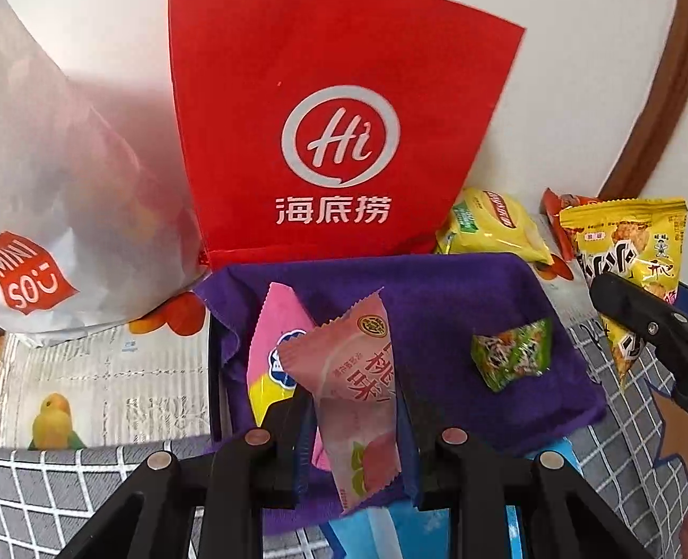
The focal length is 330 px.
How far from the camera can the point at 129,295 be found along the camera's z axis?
24.0 centimetres

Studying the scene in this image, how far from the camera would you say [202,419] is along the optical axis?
0.226m

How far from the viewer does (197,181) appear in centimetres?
21.7

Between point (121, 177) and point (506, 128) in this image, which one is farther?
point (506, 128)

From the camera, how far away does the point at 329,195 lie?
0.838 ft

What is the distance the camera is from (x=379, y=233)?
0.294 meters

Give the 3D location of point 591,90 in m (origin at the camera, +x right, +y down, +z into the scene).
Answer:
(0.368, -0.292, 0.322)

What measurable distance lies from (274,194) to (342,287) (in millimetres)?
114

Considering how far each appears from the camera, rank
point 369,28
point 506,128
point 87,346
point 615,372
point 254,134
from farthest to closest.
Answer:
point 506,128 → point 615,372 → point 87,346 → point 254,134 → point 369,28

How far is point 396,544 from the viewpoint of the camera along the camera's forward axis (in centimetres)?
14.0

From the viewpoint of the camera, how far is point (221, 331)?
0.818 feet

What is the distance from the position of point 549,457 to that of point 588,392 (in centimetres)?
26.4

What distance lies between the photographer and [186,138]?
7.37 inches

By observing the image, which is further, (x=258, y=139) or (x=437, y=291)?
(x=437, y=291)

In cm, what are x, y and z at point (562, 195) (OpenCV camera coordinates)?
(36.4, -14.4, 44.5)

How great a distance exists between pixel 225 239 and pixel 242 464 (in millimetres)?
232

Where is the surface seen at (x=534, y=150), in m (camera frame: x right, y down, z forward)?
(0.282, -0.196, 0.401)

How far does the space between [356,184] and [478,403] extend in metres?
0.214

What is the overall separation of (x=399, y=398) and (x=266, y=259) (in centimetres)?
21.9

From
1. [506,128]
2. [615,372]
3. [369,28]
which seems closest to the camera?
[369,28]

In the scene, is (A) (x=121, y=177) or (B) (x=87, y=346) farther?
(B) (x=87, y=346)

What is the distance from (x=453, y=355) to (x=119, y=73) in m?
0.422

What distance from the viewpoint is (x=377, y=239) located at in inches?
11.81
